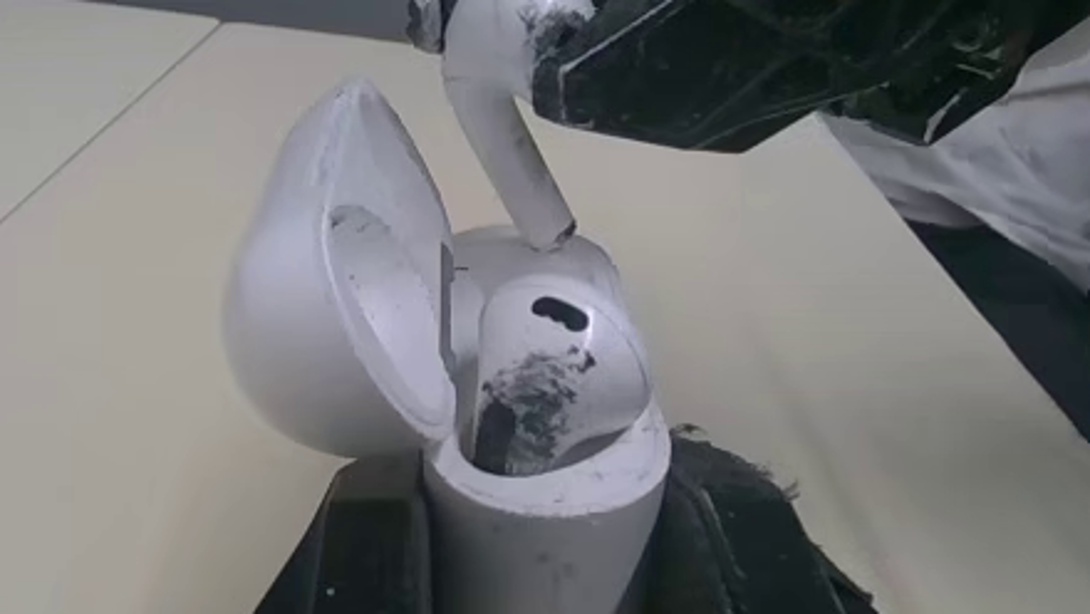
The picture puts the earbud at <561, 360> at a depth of 0.079 m.
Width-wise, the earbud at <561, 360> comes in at 0.014 m.
